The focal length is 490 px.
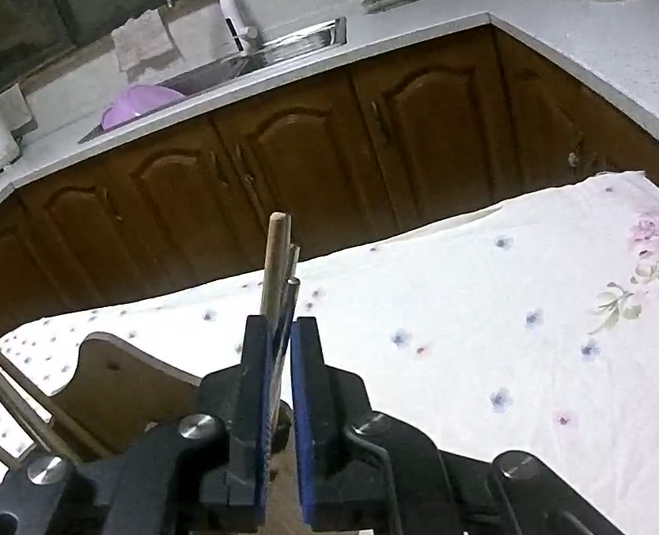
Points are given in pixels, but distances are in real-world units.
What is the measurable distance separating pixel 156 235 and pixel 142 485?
4.520 ft

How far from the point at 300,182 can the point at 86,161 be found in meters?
0.601

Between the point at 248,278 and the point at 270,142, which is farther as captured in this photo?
the point at 270,142

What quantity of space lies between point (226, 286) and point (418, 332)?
0.705ft

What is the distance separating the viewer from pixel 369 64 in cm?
104.6

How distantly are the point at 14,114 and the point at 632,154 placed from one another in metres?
2.080

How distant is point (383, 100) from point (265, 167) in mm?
344

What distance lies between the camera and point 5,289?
118.5 centimetres

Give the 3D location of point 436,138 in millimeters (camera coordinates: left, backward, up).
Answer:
(-266, -1147, 310)

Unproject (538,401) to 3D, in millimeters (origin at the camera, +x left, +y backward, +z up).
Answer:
(-140, -298, -92)

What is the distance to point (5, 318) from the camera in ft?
3.836

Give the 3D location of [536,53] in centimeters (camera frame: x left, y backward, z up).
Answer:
(-37.8, -74.8, 36.2)

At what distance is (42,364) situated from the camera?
0.502 metres

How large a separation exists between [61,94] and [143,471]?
2012 mm

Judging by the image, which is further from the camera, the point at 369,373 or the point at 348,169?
the point at 348,169

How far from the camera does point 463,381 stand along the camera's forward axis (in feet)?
1.098

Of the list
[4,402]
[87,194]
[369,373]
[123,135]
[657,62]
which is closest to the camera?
[4,402]

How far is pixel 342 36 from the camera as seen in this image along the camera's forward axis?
45.41 inches

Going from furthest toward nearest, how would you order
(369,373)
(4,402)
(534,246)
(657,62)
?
(657,62) → (534,246) → (369,373) → (4,402)

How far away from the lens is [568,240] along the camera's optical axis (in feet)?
1.278

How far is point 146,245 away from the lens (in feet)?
4.516

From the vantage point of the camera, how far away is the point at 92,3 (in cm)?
157.4
